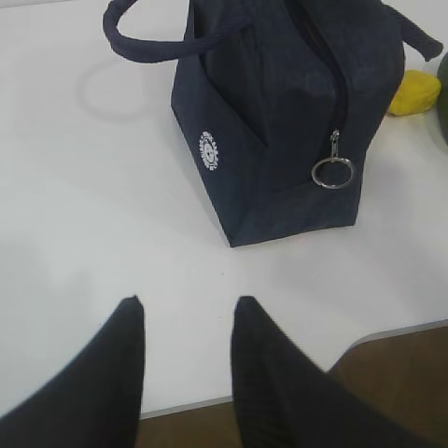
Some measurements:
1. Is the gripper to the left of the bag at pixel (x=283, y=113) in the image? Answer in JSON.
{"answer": true}
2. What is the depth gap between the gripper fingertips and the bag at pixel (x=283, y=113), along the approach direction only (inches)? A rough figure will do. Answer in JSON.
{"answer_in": 8}
